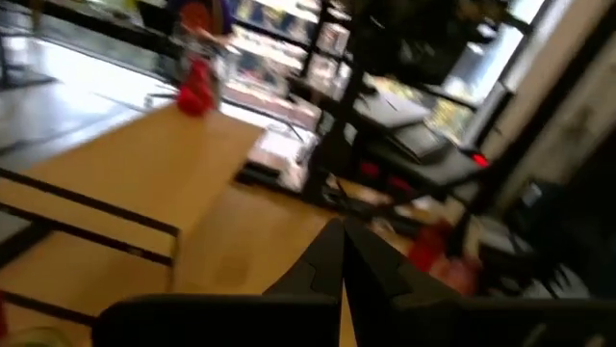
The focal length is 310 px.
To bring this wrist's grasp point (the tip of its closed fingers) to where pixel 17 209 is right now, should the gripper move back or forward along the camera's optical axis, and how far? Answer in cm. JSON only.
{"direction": "forward", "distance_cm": 18.4}

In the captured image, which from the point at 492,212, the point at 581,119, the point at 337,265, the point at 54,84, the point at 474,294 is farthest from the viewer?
the point at 581,119

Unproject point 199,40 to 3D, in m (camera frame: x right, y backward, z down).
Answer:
(-0.755, -2.102, -0.927)

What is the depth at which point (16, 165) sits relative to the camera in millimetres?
1707

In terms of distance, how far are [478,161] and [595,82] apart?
8.963 ft

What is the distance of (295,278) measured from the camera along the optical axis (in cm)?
6.4

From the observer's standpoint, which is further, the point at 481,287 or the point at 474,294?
the point at 481,287

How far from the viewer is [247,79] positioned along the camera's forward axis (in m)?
3.404

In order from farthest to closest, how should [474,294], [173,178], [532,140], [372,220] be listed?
1. [372,220]
2. [532,140]
3. [474,294]
4. [173,178]

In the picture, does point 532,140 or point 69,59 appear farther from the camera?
point 69,59

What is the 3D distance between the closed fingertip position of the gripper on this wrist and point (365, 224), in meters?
0.652

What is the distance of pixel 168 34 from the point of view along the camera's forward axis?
1.925 meters

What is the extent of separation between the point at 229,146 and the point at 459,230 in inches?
21.86

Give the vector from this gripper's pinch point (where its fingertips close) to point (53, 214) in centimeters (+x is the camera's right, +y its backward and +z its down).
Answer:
(-25.4, -18.2, 1.7)

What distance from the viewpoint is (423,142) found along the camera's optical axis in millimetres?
1154

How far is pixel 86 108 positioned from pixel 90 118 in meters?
0.178

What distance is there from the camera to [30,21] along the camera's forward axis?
3107 mm

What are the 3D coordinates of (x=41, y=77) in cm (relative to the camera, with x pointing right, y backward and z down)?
(-231.6, -265.3, -85.2)

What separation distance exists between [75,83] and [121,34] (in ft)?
4.665

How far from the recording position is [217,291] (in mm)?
458

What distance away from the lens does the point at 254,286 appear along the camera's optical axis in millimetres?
487

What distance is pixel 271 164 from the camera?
2.687ft

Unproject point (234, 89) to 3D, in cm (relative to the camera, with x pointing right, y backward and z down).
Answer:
(-84.8, -344.4, -96.8)

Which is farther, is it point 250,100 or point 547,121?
point 250,100

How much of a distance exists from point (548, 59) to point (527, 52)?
225 millimetres

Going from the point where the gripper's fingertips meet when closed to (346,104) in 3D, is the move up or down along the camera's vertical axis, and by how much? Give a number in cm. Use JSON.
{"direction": "up", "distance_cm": 17.3}

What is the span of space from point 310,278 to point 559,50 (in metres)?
3.587
